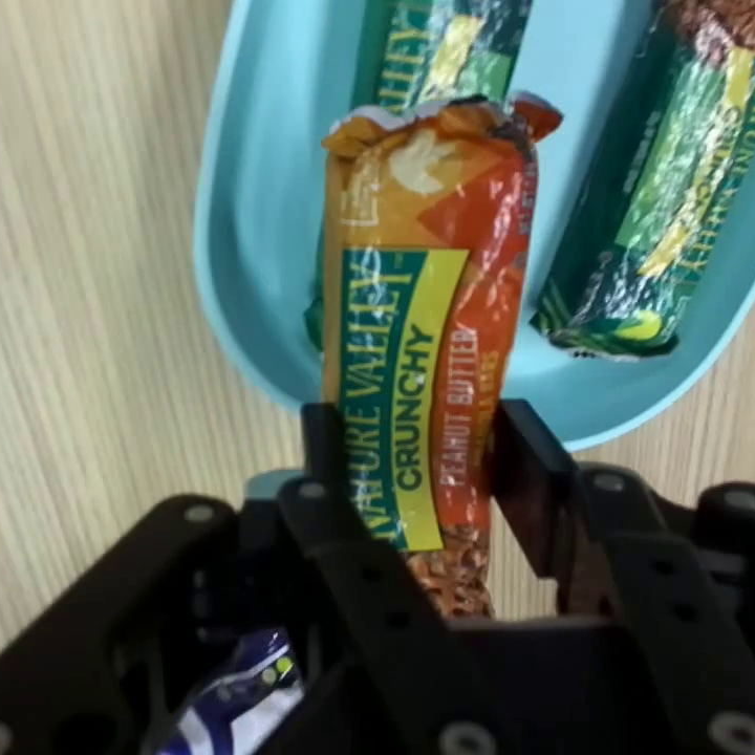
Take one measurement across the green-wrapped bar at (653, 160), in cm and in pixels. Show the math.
True size ≈ 4.3 cm
Edge pixels: (601, 138), (736, 195)
Size in pixels = sqrt((736 - 601)^2 + (195 - 138)^2) = 147 px
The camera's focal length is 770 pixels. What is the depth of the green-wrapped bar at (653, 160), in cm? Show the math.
Distance = focal length * true size / size in pixels = 770 * 4.3 / 147 = 22.5 cm
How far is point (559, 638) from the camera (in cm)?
9.2
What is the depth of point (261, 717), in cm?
24.6
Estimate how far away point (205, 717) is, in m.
0.232
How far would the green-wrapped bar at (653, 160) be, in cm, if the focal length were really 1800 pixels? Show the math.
Distance = focal length * true size / size in pixels = 1800 * 4.3 / 147 = 52.7 cm
